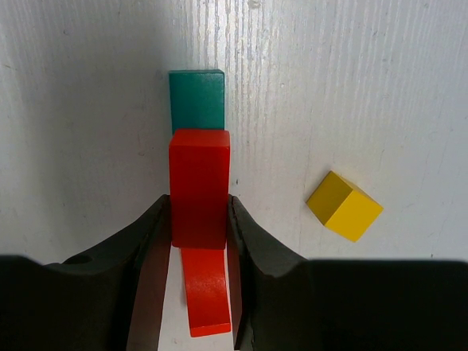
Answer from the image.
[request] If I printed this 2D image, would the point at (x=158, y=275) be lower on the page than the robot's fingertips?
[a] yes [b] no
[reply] a
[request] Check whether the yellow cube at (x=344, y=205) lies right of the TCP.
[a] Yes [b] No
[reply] a
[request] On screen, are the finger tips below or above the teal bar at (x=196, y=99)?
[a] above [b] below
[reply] b
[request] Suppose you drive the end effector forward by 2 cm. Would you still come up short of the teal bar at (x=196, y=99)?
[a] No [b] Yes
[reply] b
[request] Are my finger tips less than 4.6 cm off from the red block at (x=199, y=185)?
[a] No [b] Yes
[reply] b
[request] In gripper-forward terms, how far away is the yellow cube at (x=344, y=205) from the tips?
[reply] 0.7 cm
